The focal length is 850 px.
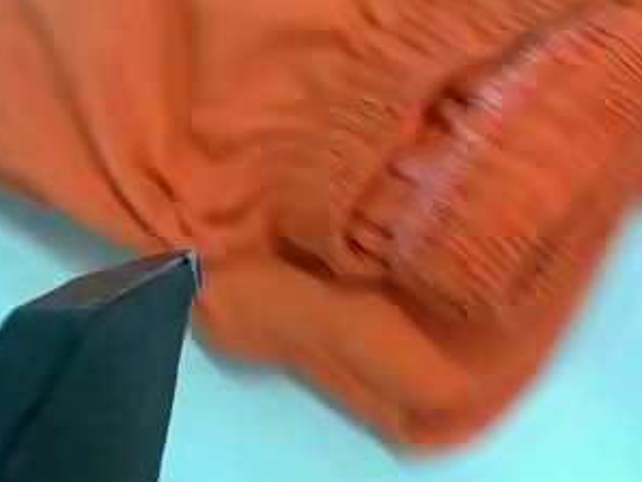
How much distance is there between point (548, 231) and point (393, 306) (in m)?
0.04

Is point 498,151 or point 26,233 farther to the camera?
point 26,233

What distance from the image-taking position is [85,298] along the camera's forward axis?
0.280 feet

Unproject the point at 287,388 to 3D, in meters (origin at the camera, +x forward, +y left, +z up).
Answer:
(0.224, 0.008, -0.038)

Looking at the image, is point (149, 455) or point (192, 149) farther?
point (192, 149)

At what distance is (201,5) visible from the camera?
23.3cm

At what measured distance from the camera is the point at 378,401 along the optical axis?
20.9 centimetres

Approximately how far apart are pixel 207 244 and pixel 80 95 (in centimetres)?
5.3

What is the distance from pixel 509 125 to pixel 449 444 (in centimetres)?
8.0

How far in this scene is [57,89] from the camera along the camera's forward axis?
0.766 feet

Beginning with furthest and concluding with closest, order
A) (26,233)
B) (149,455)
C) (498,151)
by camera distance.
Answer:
1. (26,233)
2. (498,151)
3. (149,455)

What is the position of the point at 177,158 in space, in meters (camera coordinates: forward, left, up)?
(0.227, 0.036, 0.022)

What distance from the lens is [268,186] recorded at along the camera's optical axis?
216 mm

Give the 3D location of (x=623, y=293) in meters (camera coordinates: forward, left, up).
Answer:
(0.221, -0.081, -0.014)

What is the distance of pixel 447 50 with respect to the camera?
0.687ft

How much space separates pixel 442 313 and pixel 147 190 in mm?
80

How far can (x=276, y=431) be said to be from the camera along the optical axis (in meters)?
0.22

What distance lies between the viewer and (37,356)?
75mm

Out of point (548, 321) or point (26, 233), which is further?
point (26, 233)

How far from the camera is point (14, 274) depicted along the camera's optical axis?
0.816 ft

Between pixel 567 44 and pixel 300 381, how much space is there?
0.358ft

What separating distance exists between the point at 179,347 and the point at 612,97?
136 millimetres

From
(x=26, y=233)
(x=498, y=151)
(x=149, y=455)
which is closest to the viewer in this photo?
(x=149, y=455)
